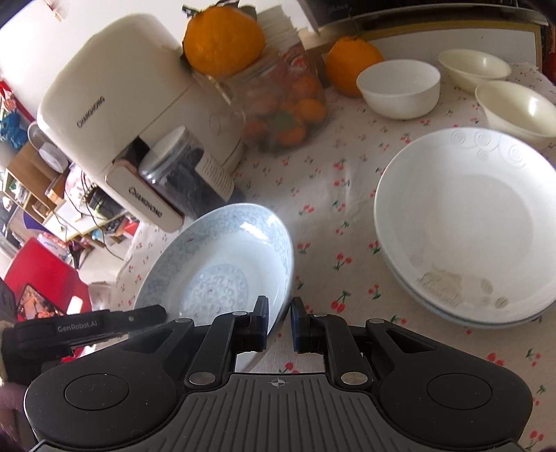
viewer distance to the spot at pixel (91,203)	773 mm
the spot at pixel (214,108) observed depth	279 mm
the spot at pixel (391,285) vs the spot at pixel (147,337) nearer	the spot at pixel (147,337)
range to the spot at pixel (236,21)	195 mm
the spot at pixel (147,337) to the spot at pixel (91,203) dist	971 mm
